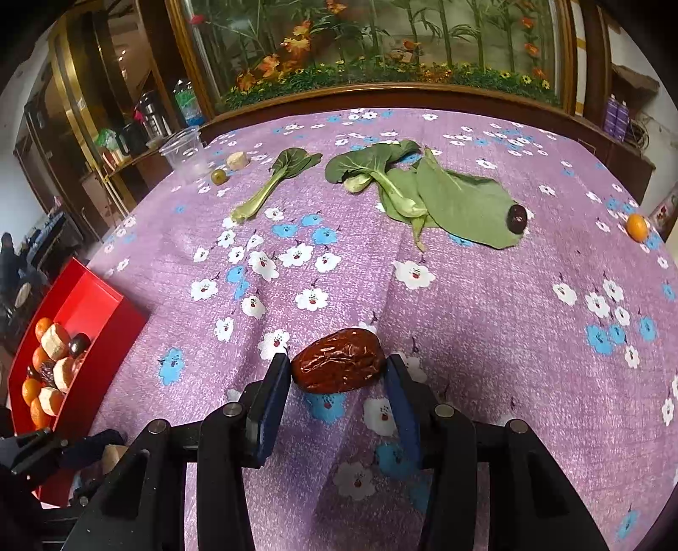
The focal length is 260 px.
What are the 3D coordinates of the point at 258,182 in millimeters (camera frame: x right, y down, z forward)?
(-94, -135, 291)

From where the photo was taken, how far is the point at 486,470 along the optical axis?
84 millimetres

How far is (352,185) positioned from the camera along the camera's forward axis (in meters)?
0.227

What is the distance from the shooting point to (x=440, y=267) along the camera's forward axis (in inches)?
6.37

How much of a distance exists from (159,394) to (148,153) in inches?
61.68

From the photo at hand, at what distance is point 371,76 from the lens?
83.4cm

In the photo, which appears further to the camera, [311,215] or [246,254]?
[311,215]

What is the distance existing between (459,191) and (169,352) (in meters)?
0.274

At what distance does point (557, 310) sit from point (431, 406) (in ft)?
0.408

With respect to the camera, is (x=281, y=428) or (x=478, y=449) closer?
(x=478, y=449)

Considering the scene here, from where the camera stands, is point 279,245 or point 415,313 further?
point 279,245

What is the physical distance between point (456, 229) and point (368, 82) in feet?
3.613

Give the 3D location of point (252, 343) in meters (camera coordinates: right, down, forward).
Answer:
(-0.050, 0.031, 0.150)

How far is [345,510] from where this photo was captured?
0.086m

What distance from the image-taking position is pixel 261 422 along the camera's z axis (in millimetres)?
73

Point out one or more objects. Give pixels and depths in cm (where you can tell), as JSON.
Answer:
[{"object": "green fruit", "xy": [219, 176], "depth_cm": 30.9}, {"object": "purple flowered cloth", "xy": [487, 339], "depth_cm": 12.5}, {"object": "pale chunk", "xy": [236, 160], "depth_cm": 32.9}, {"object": "wrinkled red date", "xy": [338, 360], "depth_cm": 11.1}, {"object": "dark fruit", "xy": [517, 218], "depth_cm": 16.3}, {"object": "clear plastic cup", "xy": [183, 154]}]

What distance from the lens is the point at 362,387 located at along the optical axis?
0.117 metres

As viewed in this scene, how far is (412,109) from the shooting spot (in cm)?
39.5
